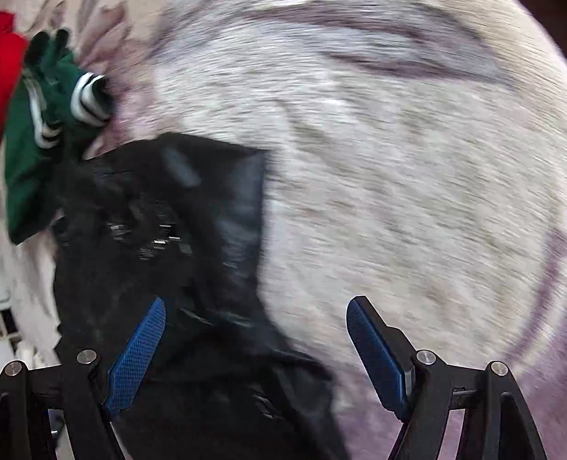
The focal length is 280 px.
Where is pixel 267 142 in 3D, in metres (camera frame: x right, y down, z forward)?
(-0.011, -0.064, 0.201)

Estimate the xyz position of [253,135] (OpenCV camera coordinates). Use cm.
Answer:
(-2.1, -7.1, 20.5)

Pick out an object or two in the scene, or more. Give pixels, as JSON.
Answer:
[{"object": "bedspread", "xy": [416, 152]}, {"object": "jacket", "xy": [165, 243]}]

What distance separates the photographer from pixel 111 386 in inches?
2.23

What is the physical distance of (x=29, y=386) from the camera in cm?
4.6

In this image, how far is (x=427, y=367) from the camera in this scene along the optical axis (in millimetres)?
68

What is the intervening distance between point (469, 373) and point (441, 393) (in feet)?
0.061

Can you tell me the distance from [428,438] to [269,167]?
0.609ft

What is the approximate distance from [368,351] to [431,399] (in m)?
0.036

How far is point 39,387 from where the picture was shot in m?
0.048

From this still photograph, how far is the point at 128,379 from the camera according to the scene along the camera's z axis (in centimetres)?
6.8

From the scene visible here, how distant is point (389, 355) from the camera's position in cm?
7.6

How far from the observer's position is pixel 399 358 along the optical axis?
2.89 inches

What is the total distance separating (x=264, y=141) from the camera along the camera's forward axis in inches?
7.92
